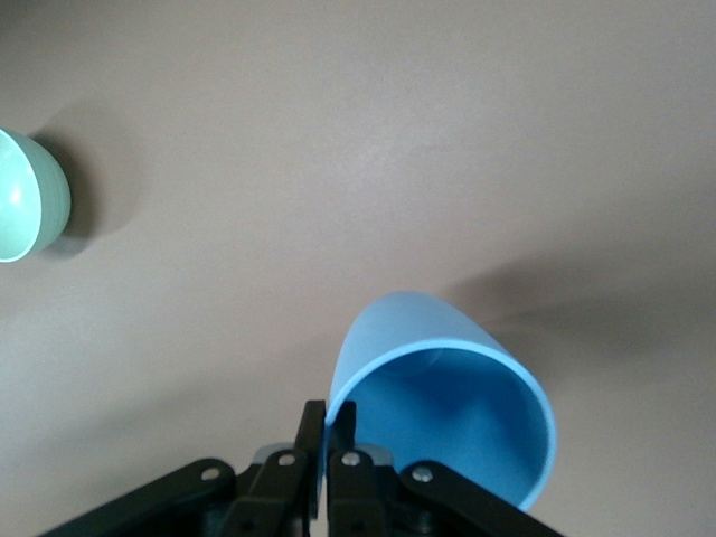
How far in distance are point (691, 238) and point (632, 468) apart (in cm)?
19.5

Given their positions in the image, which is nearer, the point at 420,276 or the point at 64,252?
the point at 420,276

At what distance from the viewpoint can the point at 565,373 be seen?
359 millimetres

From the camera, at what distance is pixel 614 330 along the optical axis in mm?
343

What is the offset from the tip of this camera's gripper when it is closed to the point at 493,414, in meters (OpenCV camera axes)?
(0.067, 0.001, 0.018)

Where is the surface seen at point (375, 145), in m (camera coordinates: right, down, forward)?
(0.012, -0.105, 0.365)

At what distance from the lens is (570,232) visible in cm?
33.7

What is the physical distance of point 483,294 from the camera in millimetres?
365

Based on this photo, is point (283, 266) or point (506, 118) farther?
point (283, 266)

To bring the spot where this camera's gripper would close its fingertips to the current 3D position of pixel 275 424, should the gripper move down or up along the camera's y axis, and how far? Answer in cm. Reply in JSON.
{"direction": "down", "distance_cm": 10.1}

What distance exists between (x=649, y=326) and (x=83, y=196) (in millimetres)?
551

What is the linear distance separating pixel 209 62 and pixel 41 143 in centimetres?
22.3

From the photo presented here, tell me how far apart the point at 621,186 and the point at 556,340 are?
5.13 inches

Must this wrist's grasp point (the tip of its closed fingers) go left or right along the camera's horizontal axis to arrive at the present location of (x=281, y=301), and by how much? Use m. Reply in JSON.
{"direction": "left", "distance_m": 0.066}

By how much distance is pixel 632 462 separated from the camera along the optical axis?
35.9cm

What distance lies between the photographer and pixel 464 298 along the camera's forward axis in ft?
1.214

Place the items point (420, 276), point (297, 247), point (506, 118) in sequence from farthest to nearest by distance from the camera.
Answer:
point (297, 247), point (420, 276), point (506, 118)

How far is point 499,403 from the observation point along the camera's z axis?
0.590ft

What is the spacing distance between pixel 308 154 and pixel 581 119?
0.220 m

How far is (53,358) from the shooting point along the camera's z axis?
51.9 cm

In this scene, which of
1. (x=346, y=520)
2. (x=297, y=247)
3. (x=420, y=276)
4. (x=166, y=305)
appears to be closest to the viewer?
(x=346, y=520)

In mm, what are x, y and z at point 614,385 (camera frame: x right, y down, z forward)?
(207, 94, 350)

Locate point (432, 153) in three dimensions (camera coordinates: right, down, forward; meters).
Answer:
(0.058, -0.095, 0.354)

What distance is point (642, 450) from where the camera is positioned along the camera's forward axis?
0.355 meters

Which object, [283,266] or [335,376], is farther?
[283,266]

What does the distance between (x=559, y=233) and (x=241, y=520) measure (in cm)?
32.1

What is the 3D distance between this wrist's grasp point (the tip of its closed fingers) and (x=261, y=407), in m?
0.312
